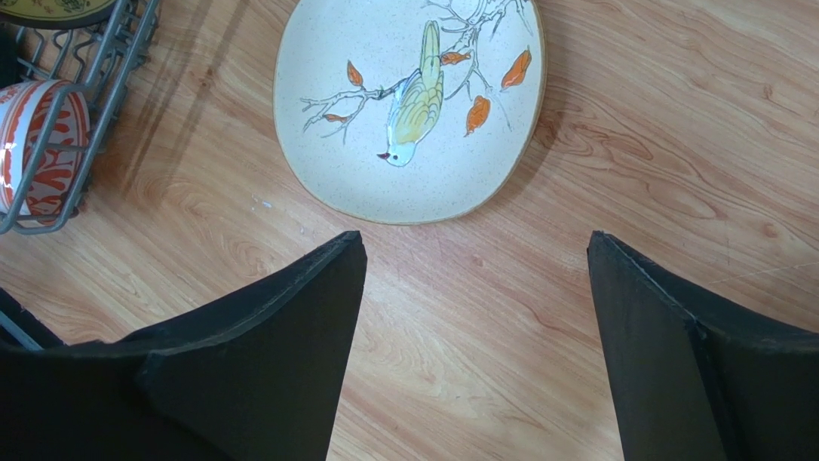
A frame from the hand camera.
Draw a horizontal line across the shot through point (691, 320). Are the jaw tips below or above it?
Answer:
above
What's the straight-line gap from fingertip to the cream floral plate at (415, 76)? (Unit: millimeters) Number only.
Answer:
221
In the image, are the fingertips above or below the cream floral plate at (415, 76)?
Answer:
below
